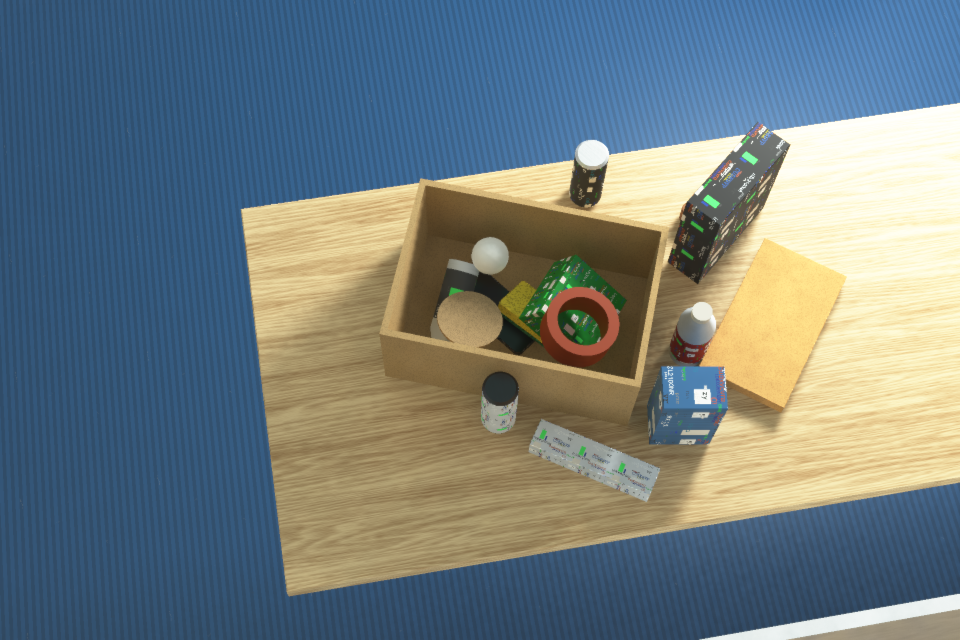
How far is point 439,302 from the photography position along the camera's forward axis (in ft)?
6.955

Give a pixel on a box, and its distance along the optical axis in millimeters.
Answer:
(686, 405), 1950 millimeters

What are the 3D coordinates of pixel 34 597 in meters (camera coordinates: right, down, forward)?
(-0.885, 0.551, 2.740)

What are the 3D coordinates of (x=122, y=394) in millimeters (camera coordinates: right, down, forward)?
(-754, 157, 2909)

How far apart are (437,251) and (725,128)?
120.1cm

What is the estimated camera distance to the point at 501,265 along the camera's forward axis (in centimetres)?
209.2

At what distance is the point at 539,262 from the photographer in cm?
221.2

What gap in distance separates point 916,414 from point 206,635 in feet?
4.686

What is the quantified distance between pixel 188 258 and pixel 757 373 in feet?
4.665

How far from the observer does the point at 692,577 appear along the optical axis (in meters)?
2.772

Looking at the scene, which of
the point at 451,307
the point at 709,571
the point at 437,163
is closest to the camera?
the point at 451,307

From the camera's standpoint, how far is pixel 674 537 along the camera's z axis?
2804 millimetres

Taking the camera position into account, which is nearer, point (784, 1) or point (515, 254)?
point (515, 254)

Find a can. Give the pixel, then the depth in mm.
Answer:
(588,173), 2147 mm

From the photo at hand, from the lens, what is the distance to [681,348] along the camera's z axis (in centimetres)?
209.3

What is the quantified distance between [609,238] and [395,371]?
385 mm

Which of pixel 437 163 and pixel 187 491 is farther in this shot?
pixel 437 163

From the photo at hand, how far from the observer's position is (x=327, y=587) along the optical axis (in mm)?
2019

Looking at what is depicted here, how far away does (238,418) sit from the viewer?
289.1cm
